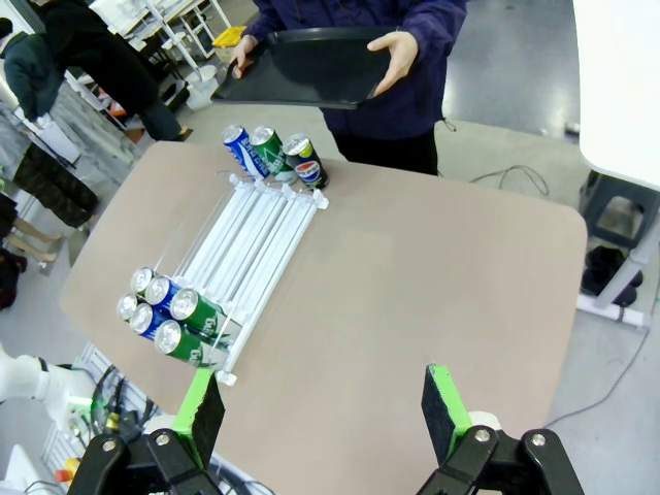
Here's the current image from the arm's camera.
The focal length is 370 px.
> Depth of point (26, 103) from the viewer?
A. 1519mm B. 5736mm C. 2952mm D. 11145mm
A. 1519mm
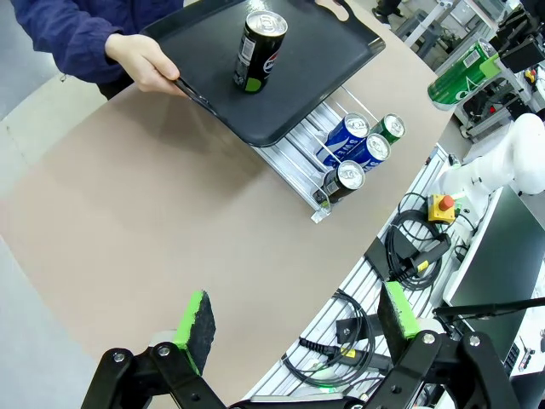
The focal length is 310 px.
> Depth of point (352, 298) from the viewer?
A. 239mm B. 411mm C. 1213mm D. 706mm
D. 706mm
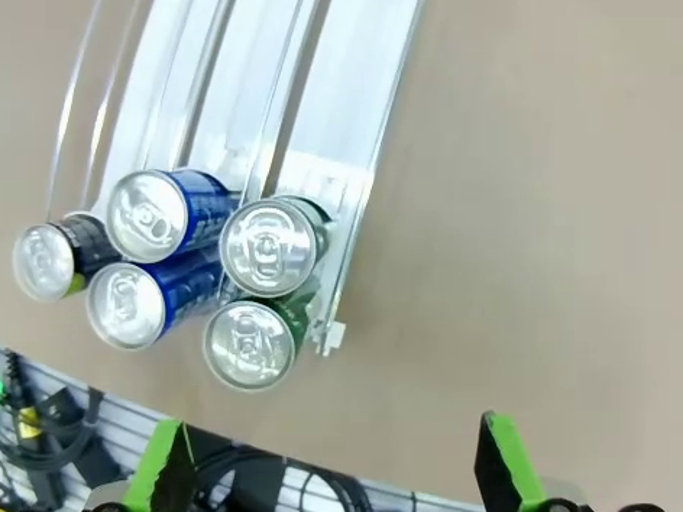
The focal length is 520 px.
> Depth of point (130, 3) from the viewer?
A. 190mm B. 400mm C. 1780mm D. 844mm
B. 400mm
